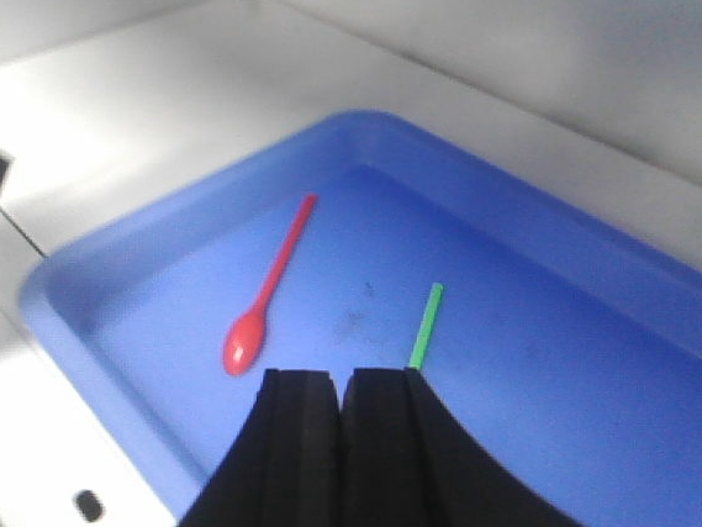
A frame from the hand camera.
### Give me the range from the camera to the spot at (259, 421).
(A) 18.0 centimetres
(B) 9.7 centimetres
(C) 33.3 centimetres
B

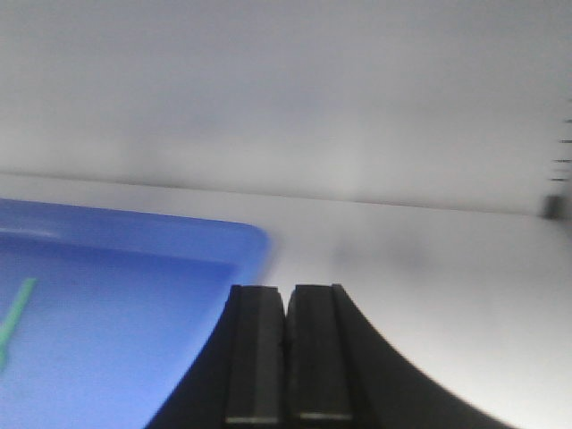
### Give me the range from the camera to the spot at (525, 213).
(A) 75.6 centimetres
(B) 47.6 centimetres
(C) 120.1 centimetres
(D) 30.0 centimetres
B

